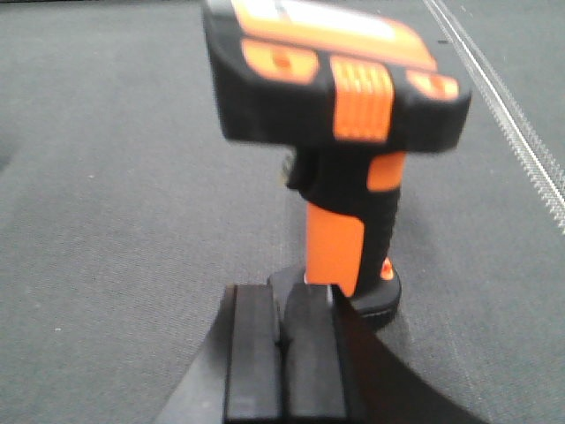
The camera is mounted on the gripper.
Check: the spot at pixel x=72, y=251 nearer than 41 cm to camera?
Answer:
Yes.
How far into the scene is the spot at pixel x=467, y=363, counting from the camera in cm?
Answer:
24.5 cm.
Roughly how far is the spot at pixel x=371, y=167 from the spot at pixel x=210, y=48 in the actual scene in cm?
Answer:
8.4 cm.
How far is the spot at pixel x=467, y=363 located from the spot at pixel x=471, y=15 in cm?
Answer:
57.2 cm.
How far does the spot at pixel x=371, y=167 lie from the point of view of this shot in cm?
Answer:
18.8 cm.
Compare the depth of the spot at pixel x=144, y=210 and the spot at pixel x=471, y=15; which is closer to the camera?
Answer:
The spot at pixel x=144, y=210.
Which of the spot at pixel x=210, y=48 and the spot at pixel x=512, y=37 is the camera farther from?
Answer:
The spot at pixel x=512, y=37.
